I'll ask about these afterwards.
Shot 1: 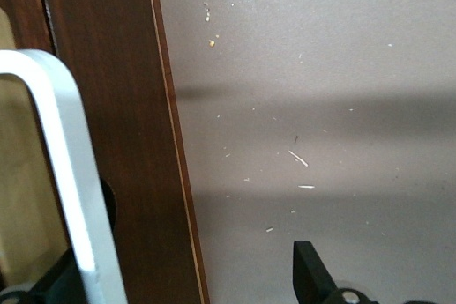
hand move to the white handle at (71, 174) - left: 3.5 cm, up: 5.1 cm, back: 5.1 cm
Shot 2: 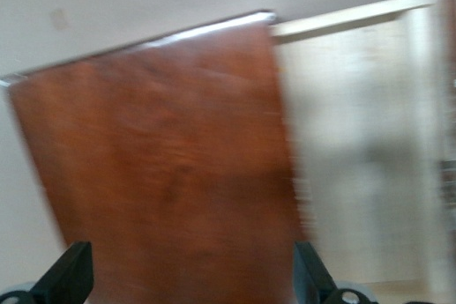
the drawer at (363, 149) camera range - 35.7 cm
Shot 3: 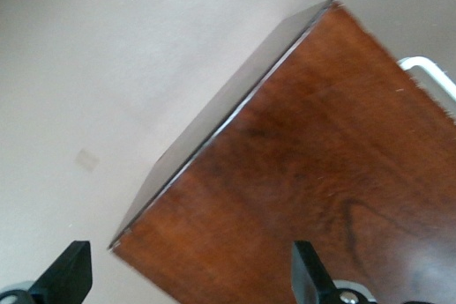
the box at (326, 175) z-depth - 26.0 cm
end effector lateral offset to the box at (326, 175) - right: 9.6 cm
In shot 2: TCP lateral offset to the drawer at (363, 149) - right: 16.6 cm
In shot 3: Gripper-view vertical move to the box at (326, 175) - up
